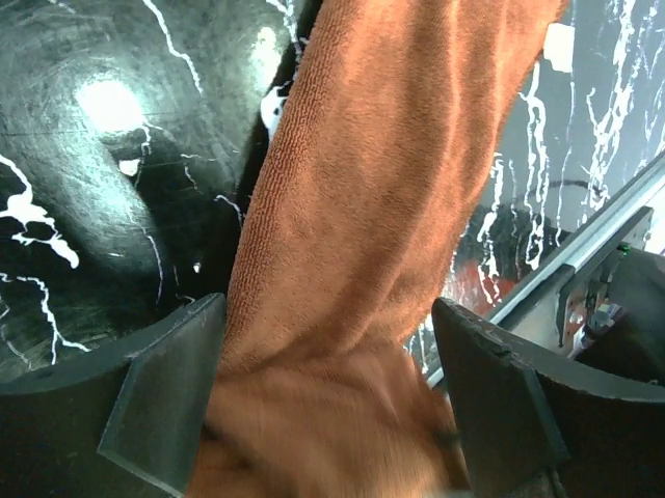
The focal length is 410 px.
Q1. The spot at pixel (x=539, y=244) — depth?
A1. 330 mm

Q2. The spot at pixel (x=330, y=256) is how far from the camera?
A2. 180 mm

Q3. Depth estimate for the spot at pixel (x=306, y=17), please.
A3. 149 mm

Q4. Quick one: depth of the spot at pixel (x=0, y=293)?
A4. 118 mm

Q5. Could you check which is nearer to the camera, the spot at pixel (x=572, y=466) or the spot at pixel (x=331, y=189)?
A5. The spot at pixel (x=572, y=466)

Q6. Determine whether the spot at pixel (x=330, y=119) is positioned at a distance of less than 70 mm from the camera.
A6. No

